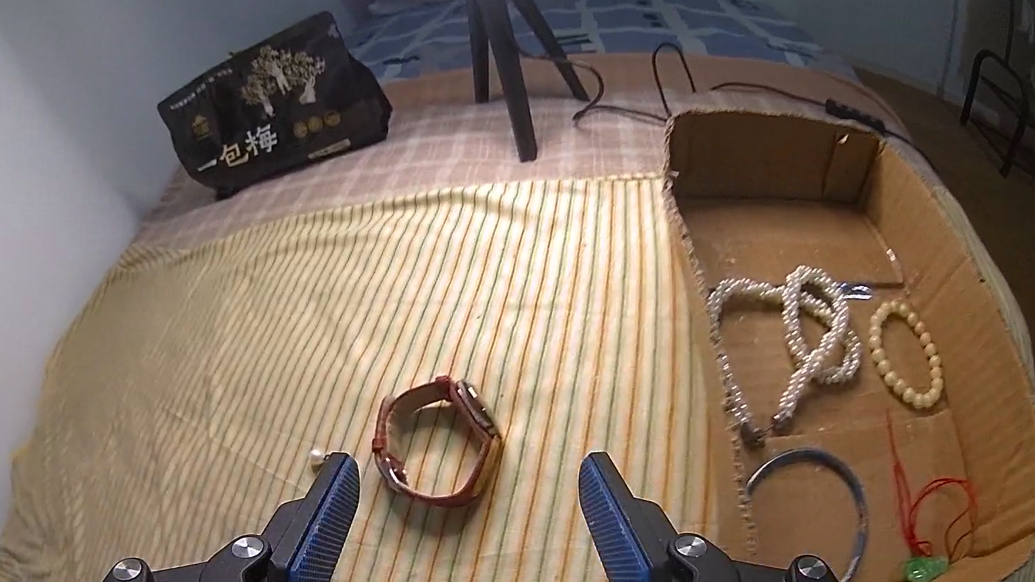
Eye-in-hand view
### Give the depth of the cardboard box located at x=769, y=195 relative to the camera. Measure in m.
Looking through the camera, the cardboard box located at x=769, y=195 is about 0.225 m away.

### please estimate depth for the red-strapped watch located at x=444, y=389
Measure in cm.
The red-strapped watch located at x=444, y=389 has a depth from the camera of 20.3 cm.

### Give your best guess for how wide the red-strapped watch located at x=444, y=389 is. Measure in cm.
The real width of the red-strapped watch located at x=444, y=389 is roughly 5.5 cm.

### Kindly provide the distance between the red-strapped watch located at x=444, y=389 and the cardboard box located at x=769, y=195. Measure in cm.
A straight line from the red-strapped watch located at x=444, y=389 to the cardboard box located at x=769, y=195 would be 23.9 cm long.

